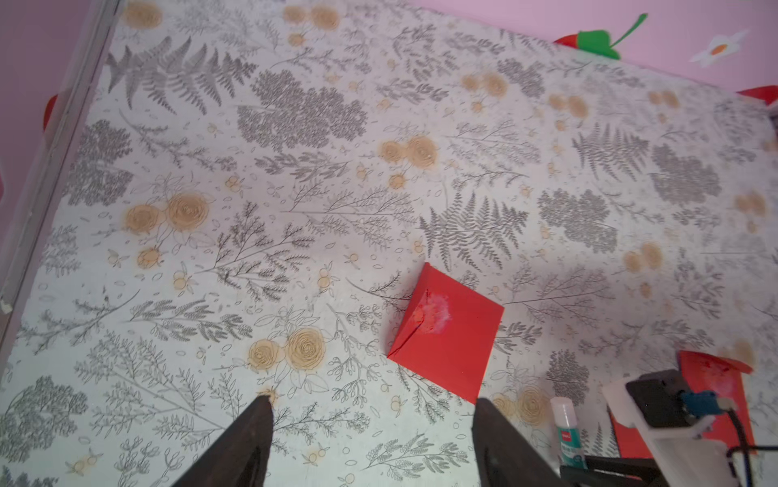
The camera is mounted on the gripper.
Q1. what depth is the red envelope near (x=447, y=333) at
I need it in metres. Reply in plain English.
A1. The red envelope near (x=447, y=333) sits 0.289 m from the camera.

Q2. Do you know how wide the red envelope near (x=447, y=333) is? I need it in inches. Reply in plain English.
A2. To fit around the red envelope near (x=447, y=333), the fingers should spread 4.1 in.

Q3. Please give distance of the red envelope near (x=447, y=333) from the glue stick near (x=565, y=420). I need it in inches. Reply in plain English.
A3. As the crow flies, the red envelope near (x=447, y=333) to the glue stick near (x=565, y=420) is 6.0 in.

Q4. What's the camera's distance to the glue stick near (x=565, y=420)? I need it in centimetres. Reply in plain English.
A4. The estimated depth of the glue stick near (x=565, y=420) from the camera is 28.7 cm.

